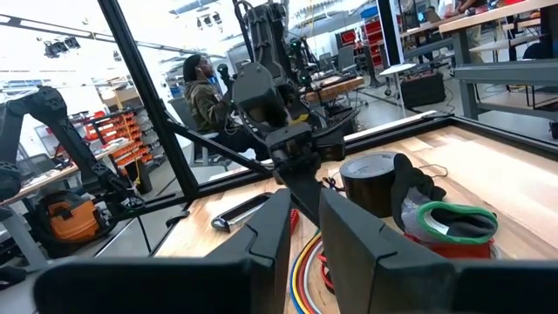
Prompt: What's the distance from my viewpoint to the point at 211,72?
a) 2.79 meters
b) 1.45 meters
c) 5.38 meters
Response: a

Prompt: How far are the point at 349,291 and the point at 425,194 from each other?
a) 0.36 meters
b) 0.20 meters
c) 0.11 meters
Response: a

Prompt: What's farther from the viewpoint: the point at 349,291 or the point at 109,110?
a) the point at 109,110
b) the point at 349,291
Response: a

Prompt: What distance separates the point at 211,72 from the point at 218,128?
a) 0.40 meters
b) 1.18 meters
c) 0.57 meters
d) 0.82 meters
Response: c

